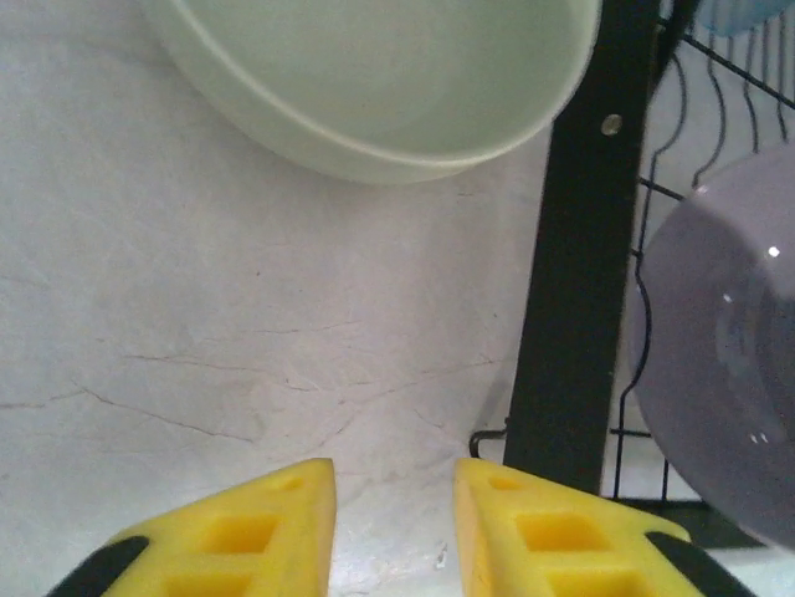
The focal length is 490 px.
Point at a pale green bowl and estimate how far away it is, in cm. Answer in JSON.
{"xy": [388, 92], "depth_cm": 21.1}
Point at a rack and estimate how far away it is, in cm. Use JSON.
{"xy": [722, 105], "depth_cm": 31.6}
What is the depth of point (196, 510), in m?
0.070
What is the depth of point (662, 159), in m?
0.291
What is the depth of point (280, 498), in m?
0.074
